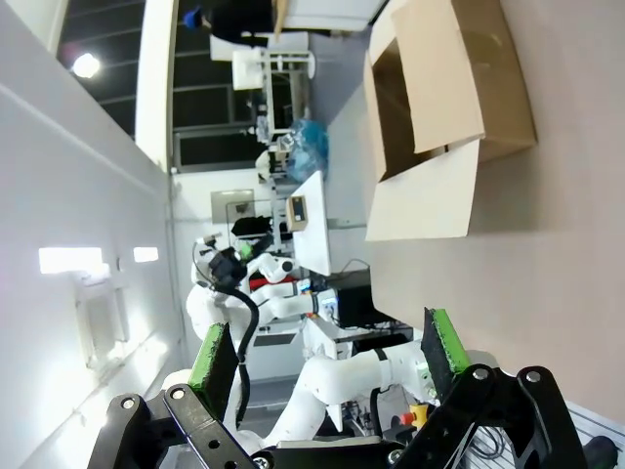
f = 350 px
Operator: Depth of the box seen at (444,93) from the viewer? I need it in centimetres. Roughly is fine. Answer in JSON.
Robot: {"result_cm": 43}
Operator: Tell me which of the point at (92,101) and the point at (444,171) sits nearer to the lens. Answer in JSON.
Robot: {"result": "point at (444,171)"}
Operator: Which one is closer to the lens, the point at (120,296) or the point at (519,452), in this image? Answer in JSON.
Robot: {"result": "point at (519,452)"}
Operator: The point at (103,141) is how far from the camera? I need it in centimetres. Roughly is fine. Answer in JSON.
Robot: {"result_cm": 294}
